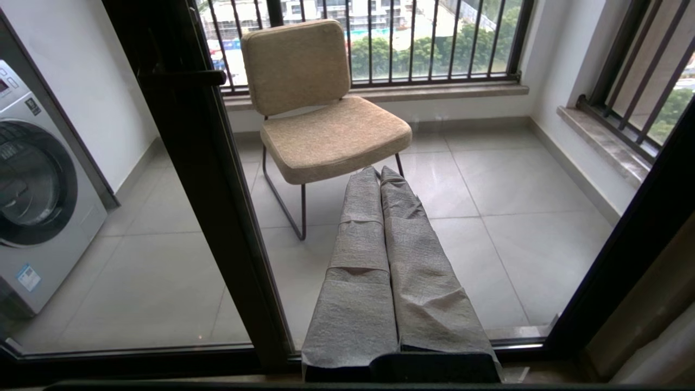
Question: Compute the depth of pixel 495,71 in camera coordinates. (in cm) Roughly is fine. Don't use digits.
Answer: Two hundred thirty-eight centimetres

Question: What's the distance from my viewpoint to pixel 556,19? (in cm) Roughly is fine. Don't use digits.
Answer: Two hundred three centimetres

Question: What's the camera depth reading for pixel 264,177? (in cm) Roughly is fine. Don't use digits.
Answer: Two hundred thirteen centimetres

